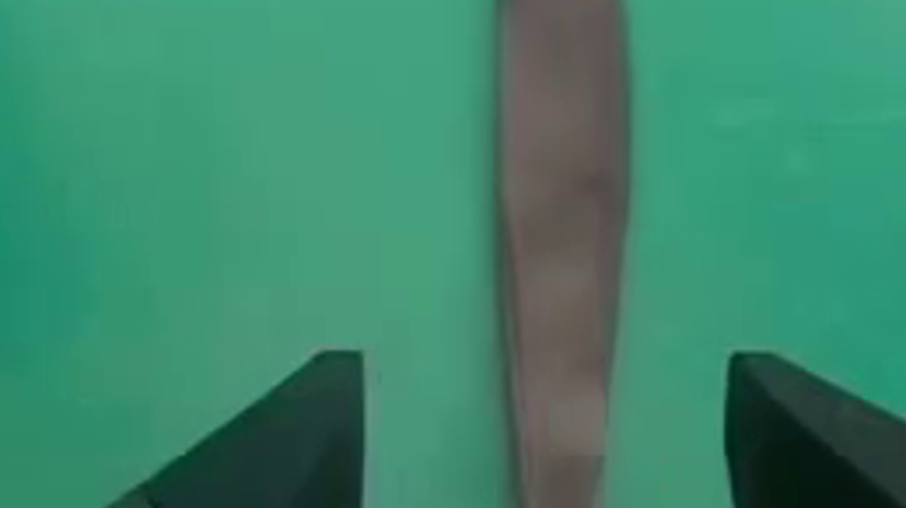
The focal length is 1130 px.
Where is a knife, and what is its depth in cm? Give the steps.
Pixel: (564, 89)
Edge pixels: (501, 306), (617, 306)
Size in pixels = 617 - 501 = 116 px
Physical size ≈ 1.6 cm
Distance = focal length × physical size / size in pixels = 1130 × 1.6 / 116 = 15.6 cm
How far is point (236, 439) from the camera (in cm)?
8.1
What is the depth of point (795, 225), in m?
0.164
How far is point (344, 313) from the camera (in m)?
0.151
